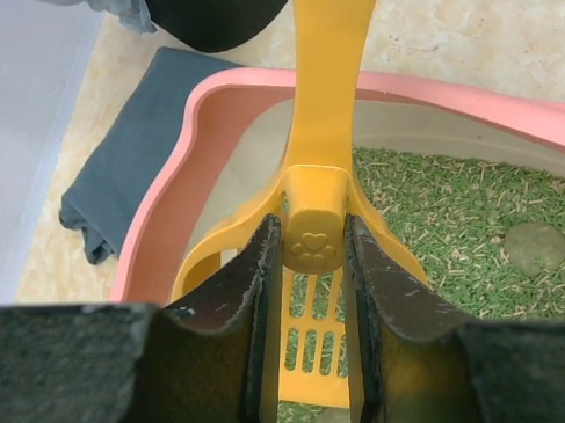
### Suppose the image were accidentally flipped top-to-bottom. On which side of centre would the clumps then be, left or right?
right

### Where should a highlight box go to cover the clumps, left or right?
right

